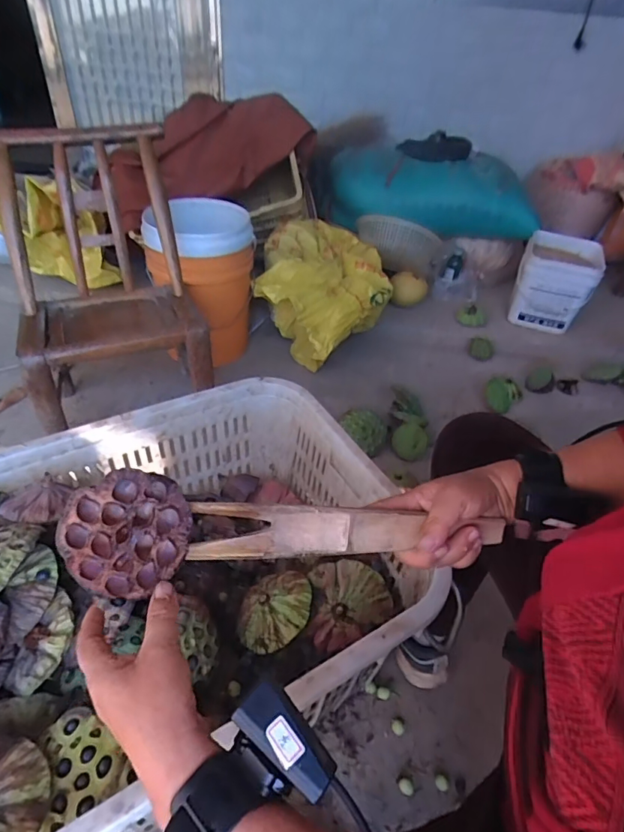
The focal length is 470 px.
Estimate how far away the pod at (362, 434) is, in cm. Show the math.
Edge pixels: (347, 411), (382, 449)
Actual size across the view ≈ 13.5 cm
Size in the image = √((382 − 347)² + (449 − 411)²) = 52 px
Depth = focal length × actual size / size in the image = 470 × 13.5 / 52 = 122.0 cm
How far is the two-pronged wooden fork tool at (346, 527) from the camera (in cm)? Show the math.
Edge pixels: (198, 543), (498, 543)
Actual size across the view ≈ 27.2 cm
Size in the image = 498 − 198 = 300 px
Depth = focal length × actual size / size in the image = 470 × 27.2 / 300 = 42.6 cm
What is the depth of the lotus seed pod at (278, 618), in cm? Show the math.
Edge pixels: (274, 573), (274, 653)
Actual size across the view ≈ 11.5 cm
Size in the image = 653 − 573 = 80 px
Depth = focal length × actual size / size in the image = 470 × 11.5 / 80 = 67.6 cm
